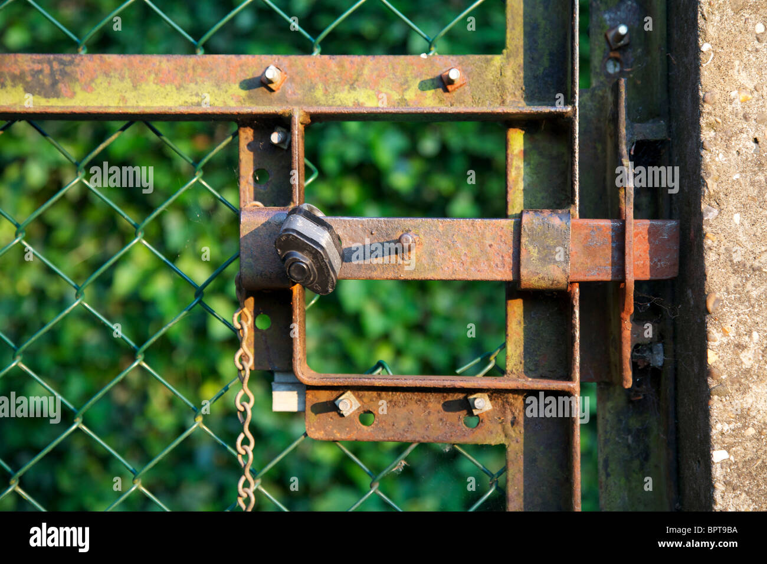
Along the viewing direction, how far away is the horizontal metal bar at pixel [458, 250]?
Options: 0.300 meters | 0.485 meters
0.485 meters
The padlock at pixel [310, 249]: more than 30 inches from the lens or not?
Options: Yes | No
No
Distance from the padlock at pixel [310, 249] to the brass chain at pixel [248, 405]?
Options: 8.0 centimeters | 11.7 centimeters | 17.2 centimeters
11.7 centimeters
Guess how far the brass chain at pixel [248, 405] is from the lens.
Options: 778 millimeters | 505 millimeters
505 millimeters
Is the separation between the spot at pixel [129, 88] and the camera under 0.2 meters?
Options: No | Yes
No
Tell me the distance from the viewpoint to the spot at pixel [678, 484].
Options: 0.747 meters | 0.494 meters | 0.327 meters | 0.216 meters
0.494 meters
